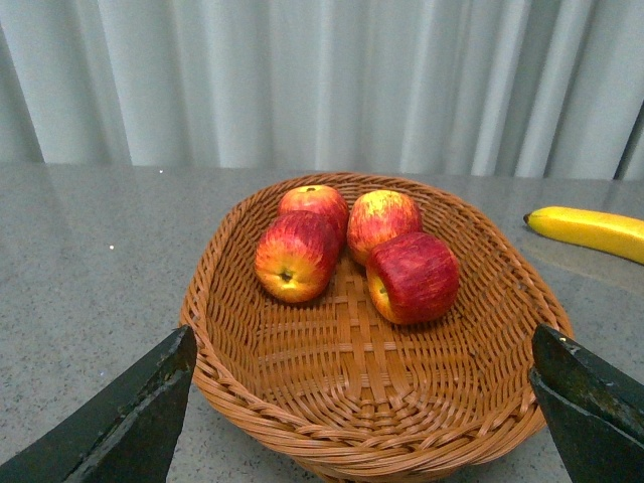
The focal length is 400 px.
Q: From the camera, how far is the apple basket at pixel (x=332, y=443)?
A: approx. 16.8cm
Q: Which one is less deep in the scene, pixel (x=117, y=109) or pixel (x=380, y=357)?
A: pixel (x=380, y=357)
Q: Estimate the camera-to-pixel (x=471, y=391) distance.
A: approx. 25.7cm
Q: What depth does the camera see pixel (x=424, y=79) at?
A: approx. 60.1cm
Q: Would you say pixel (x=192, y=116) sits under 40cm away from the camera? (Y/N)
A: N
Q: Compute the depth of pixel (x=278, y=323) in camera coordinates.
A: approx. 31.5cm
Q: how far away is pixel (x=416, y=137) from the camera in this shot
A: approx. 65.0cm
